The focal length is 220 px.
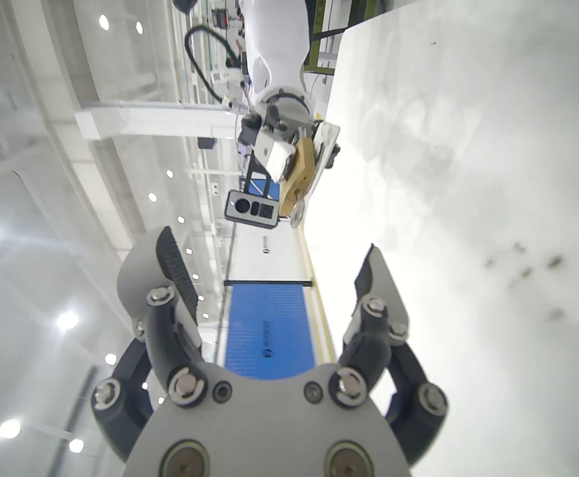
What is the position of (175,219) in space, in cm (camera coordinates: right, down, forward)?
(-230.7, -50.5, 504.0)

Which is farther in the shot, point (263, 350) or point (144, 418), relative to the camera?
point (263, 350)

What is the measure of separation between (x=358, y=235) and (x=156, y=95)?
571.8 cm

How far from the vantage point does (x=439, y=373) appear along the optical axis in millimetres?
207

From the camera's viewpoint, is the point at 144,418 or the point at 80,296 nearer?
the point at 144,418

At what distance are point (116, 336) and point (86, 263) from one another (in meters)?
1.62

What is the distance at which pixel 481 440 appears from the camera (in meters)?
0.15

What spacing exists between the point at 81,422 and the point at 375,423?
16.384 ft

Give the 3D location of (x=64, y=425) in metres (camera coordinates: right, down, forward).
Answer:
(-3.099, 2.736, 2.785)

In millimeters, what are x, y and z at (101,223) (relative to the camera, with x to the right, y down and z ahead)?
(-3280, -324, 3986)

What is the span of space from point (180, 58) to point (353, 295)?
5.81m

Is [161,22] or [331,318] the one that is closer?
[331,318]

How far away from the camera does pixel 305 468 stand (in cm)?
4.5

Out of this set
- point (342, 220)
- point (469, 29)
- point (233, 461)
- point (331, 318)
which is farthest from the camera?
point (331, 318)

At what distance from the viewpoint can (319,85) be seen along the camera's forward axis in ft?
8.83

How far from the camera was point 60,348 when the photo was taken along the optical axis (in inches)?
115.85

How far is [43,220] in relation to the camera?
281.6 centimetres

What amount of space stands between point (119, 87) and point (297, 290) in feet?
14.92

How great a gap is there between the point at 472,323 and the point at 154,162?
5.22m

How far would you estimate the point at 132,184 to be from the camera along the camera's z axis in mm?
4316

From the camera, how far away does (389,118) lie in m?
0.31

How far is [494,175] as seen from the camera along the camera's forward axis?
6.36 inches

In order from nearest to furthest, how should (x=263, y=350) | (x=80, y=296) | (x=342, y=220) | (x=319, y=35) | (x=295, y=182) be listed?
(x=295, y=182) → (x=342, y=220) → (x=319, y=35) → (x=263, y=350) → (x=80, y=296)
